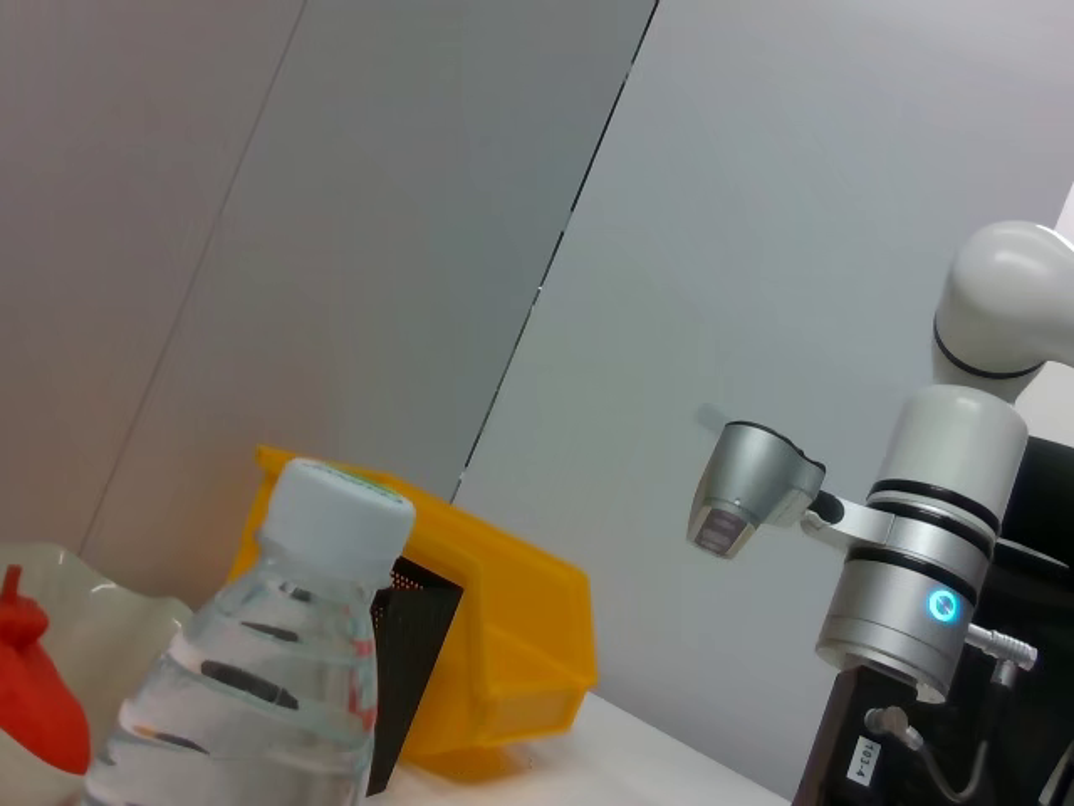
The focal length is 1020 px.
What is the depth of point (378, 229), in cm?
73.2
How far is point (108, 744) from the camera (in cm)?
22.5
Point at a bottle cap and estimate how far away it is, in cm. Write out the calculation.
Pixel: (341, 524)
Edge pixels: (272, 497), (402, 549)
Size in pixels = √((402 − 272)² + (549 − 497)²) = 140 px
Real size ≈ 3.0 cm
Distance from the camera = focal length × real size ÷ size in pixels = 1020 × 3.0 ÷ 140 = 21.9 cm
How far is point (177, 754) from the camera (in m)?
0.216
